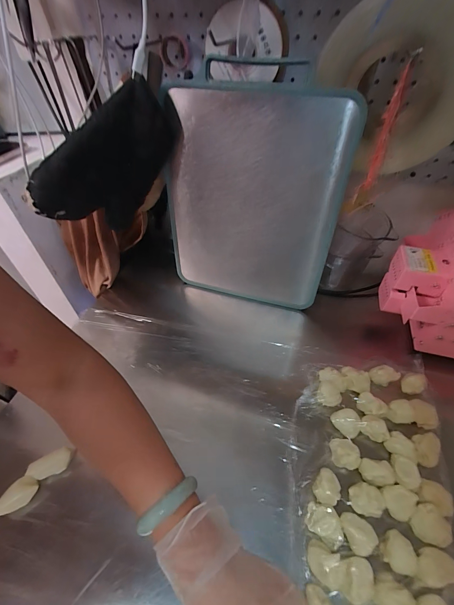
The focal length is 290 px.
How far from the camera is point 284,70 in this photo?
1.195 ft

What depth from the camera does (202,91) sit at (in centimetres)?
38.9

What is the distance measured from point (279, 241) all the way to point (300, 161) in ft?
0.420

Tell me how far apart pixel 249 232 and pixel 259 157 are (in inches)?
4.77

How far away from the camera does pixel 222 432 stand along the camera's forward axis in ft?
3.320

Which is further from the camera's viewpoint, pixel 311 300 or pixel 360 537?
pixel 311 300

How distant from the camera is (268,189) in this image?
17.31 inches

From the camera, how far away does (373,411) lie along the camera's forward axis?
1.353 ft

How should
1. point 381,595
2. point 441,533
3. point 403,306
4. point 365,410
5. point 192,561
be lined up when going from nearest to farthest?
point 192,561 → point 381,595 → point 441,533 → point 365,410 → point 403,306

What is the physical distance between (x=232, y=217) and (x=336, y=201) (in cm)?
16.6

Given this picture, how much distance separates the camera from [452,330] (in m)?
0.429

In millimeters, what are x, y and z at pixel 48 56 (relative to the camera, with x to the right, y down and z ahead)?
(-256, -354, 411)

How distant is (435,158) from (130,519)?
0.688 m

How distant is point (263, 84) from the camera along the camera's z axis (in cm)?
37.3

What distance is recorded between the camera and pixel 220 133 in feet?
1.364

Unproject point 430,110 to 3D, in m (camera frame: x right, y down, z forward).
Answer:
(0.230, -0.216, 0.323)

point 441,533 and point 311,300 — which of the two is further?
point 311,300

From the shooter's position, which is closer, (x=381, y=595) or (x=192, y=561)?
(x=192, y=561)

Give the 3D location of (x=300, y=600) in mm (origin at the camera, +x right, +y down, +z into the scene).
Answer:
(61, 249, 238)

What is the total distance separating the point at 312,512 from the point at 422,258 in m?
0.386

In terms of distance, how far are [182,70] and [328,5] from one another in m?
0.233

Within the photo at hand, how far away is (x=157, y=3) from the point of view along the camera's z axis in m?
0.456

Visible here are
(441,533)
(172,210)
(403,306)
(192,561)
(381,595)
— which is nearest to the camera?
(192,561)
